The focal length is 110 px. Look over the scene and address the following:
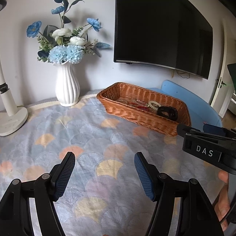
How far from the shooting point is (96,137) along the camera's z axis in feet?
0.916

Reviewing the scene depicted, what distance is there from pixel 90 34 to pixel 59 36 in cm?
14.6

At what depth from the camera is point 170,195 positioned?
0.054 meters

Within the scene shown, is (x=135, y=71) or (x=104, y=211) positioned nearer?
(x=104, y=211)

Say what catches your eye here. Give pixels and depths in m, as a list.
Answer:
- wicker basket (137,119): 0.318 m
- white vase (67,86): 0.333 m
- patterned cloth (64,127): 0.295 m

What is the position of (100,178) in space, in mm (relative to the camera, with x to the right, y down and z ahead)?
(-33, 116, 191)

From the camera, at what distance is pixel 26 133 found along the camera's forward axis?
25.0 cm

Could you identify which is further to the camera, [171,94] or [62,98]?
[171,94]

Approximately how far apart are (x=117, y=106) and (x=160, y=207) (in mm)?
268

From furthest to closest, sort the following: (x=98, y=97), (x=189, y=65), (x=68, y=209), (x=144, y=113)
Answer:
(x=189, y=65)
(x=98, y=97)
(x=144, y=113)
(x=68, y=209)

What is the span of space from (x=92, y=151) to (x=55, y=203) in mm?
145

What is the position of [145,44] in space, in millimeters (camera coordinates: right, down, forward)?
(120, -295, 369)

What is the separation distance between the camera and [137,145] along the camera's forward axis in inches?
10.61

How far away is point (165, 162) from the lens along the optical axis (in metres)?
0.232

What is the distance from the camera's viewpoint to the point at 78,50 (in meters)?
0.279

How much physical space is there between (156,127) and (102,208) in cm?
24.6

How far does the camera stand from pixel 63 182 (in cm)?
7.1

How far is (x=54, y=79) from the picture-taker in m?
0.386
